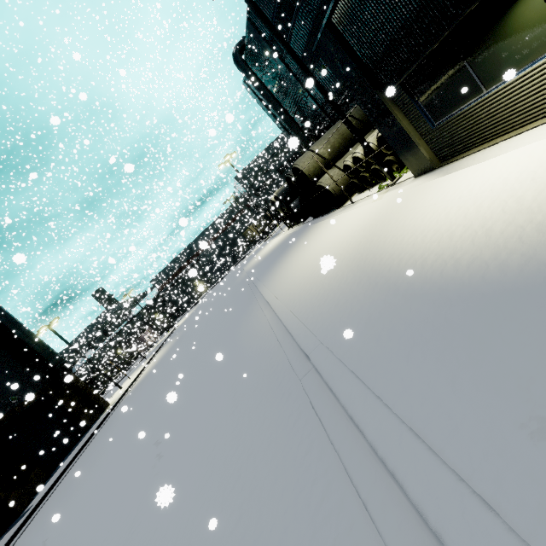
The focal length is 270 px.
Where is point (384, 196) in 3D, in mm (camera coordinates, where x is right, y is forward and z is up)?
(4196, 10289, 2878)

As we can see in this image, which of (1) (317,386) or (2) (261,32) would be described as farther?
(2) (261,32)

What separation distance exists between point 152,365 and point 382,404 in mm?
28913

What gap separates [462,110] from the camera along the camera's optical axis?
6484 mm

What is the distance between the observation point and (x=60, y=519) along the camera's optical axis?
9.30 metres

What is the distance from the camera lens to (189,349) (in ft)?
57.0

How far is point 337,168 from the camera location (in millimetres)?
15242

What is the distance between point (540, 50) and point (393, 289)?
5076 mm

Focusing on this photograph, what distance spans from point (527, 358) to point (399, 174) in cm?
988

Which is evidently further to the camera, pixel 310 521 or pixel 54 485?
pixel 54 485

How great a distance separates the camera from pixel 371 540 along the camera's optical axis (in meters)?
2.24

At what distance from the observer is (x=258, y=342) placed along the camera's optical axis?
8.27 meters

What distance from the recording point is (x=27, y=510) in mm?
14008

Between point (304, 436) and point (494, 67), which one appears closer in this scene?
point (304, 436)

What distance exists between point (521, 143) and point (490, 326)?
16.4 feet

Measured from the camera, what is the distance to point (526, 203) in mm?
3605

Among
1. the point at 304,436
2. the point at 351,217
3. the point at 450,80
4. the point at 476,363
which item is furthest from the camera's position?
the point at 351,217

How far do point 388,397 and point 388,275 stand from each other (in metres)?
2.55

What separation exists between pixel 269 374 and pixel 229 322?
28.4 feet

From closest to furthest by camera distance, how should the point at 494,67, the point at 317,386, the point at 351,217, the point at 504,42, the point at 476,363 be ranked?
the point at 476,363, the point at 317,386, the point at 504,42, the point at 494,67, the point at 351,217

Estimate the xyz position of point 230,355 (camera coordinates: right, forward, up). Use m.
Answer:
(-1.46, 9.43, -2.84)

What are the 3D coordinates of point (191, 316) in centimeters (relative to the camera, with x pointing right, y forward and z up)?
(-1191, 3991, -642)

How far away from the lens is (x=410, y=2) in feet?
18.6
